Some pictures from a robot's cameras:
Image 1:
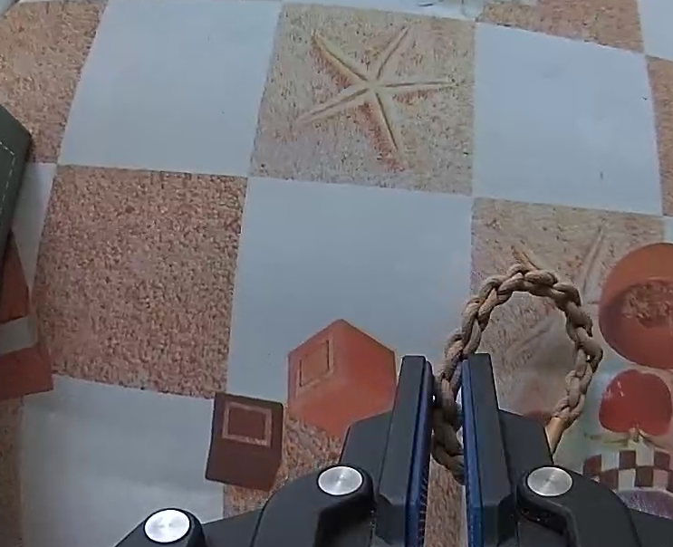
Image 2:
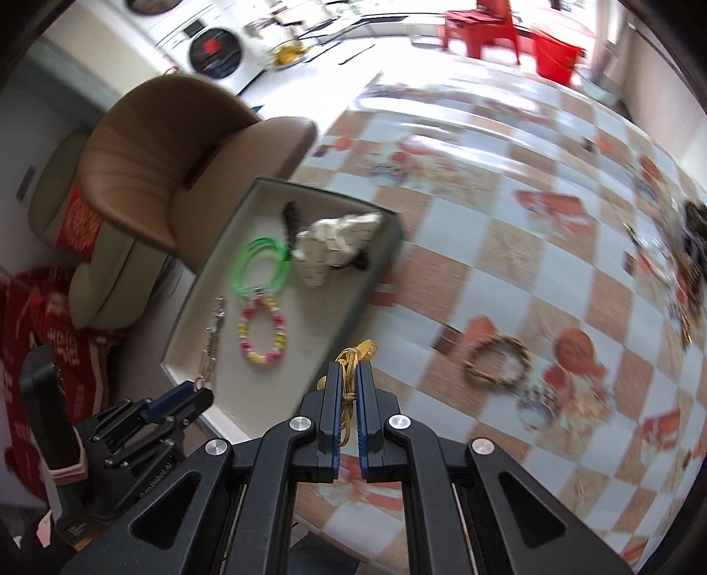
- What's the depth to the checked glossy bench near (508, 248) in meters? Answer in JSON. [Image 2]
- {"answer_m": 0.238}
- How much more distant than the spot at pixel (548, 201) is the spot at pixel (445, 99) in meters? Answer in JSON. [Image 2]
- {"answer_m": 0.075}
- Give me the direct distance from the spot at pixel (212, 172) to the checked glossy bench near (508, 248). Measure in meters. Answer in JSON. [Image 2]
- {"answer_m": 0.749}
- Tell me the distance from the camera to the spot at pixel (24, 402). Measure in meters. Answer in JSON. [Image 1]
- {"answer_m": 0.153}
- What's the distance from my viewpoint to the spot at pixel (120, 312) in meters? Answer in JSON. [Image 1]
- {"answer_m": 0.158}
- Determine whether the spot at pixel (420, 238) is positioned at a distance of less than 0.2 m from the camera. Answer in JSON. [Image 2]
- {"answer": false}
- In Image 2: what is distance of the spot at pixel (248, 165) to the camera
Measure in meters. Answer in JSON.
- {"answer_m": 0.593}
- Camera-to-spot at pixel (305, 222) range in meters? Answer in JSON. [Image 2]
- {"answer_m": 0.319}
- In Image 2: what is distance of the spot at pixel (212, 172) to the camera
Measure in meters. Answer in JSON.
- {"answer_m": 0.644}
